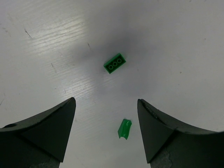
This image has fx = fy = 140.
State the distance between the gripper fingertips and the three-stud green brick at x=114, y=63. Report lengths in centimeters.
The distance from the fingertips to the three-stud green brick at x=114, y=63 is 8.2 cm.

